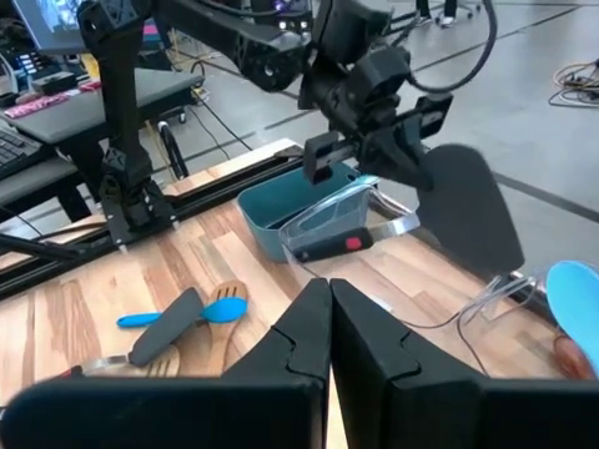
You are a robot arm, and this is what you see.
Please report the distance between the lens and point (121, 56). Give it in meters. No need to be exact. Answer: 0.56
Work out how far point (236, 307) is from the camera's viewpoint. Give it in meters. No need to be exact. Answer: 0.57
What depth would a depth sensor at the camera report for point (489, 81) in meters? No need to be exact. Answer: 3.38
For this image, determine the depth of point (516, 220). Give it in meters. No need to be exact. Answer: 1.95
